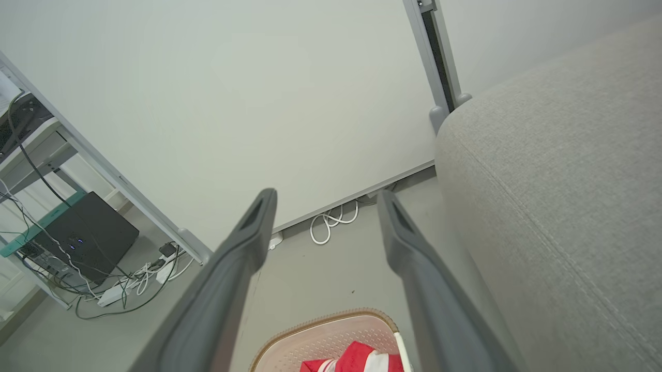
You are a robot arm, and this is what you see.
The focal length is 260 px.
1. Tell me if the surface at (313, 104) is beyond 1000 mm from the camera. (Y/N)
N
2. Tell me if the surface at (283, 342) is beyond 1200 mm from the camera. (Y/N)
N
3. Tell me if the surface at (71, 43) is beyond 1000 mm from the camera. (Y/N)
N
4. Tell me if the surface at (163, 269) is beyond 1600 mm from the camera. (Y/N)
N
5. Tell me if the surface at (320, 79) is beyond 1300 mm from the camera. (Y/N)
N
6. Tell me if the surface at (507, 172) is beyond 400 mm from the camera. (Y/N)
N
